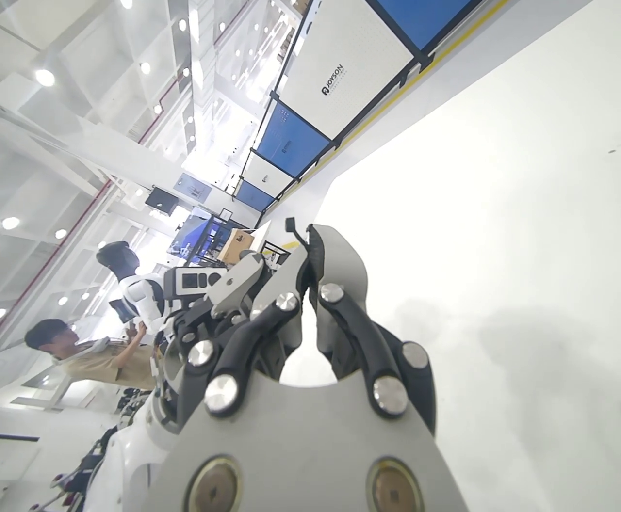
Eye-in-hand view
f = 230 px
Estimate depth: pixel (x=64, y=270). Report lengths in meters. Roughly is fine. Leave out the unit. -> 4.32
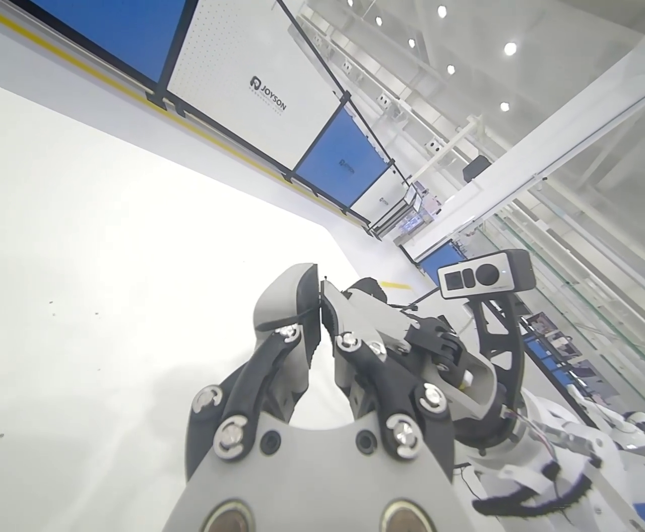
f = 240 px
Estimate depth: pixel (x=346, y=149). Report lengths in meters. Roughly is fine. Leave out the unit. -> 2.57
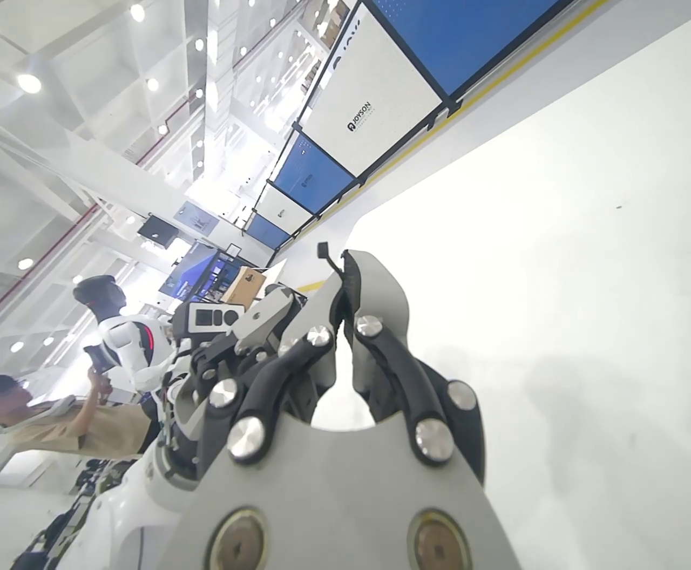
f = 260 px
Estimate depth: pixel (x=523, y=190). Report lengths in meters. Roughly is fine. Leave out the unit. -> 0.30
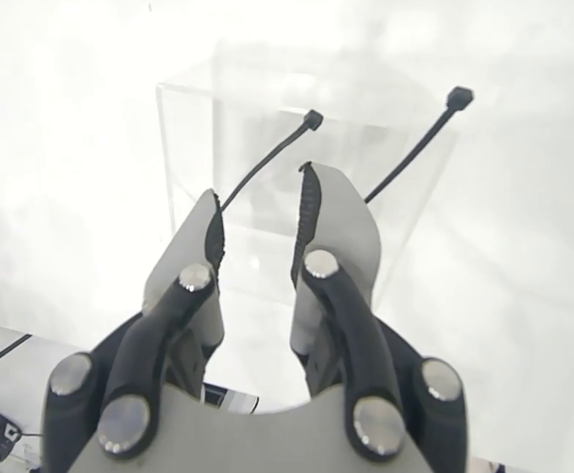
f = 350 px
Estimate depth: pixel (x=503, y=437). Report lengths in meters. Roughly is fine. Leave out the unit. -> 0.27
